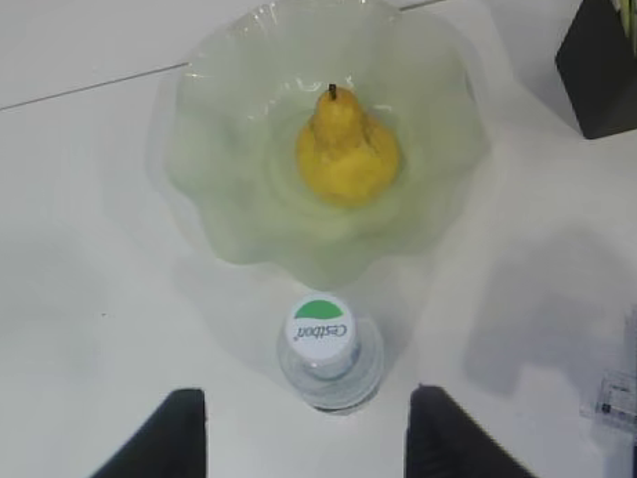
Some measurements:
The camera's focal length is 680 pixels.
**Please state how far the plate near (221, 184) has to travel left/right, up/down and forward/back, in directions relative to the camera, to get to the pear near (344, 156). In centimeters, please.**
right by 8.6; up by 1.4; back by 4.3

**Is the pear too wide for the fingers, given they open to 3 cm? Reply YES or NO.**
YES

